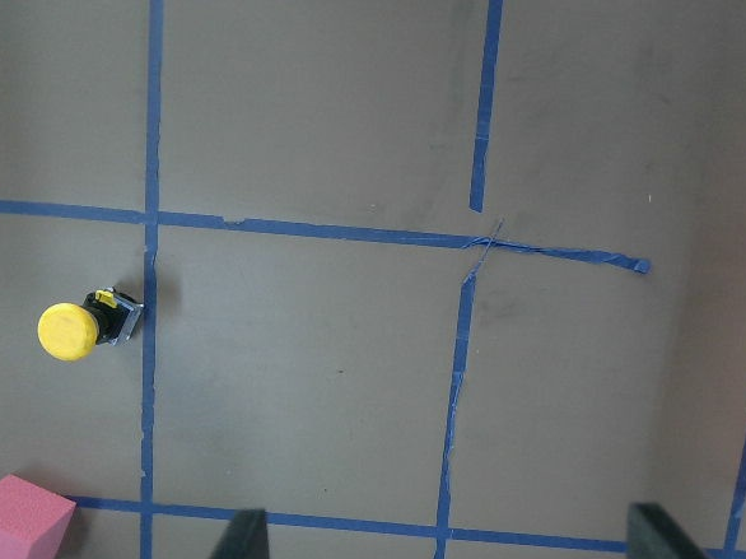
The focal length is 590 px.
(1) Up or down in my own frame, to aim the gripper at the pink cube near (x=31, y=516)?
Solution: down
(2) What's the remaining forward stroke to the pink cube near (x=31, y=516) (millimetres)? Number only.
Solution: 275
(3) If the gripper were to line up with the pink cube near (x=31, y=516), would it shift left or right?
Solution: left
